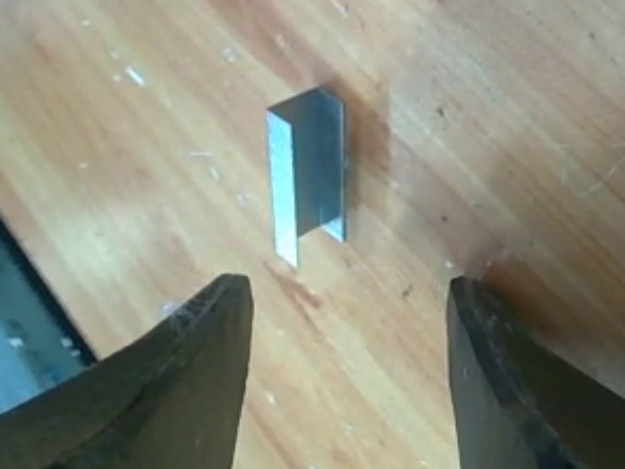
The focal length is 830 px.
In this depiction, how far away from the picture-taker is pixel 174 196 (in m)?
0.24

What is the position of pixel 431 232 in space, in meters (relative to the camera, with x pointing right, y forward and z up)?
(0.022, 0.150, 0.000)

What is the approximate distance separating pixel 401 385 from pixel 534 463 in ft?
0.37

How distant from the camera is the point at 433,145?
0.457ft

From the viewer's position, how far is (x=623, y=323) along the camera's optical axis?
122 millimetres

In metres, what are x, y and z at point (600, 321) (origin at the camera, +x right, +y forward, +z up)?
(0.045, 0.126, -0.013)

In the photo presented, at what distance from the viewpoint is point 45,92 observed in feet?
0.97

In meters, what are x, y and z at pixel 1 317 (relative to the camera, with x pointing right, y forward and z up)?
(-0.199, 0.551, -0.052)

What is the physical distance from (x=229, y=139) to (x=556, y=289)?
0.10m

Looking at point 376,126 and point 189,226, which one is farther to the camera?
point 189,226

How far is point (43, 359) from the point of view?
50.8 centimetres

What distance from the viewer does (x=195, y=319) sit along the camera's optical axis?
0.12 meters

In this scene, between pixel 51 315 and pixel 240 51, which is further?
pixel 51 315

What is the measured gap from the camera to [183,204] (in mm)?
239

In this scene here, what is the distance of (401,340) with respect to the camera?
0.17 meters

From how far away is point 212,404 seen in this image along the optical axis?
12.1 centimetres

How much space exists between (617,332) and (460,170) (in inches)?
1.41

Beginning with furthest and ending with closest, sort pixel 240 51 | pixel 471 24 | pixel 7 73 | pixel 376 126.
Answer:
pixel 7 73 > pixel 240 51 > pixel 376 126 > pixel 471 24

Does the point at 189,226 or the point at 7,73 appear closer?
the point at 189,226

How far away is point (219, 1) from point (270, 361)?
108 mm

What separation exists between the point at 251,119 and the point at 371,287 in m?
0.05

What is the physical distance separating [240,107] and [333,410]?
3.32 inches

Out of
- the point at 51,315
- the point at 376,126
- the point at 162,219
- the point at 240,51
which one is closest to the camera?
the point at 376,126
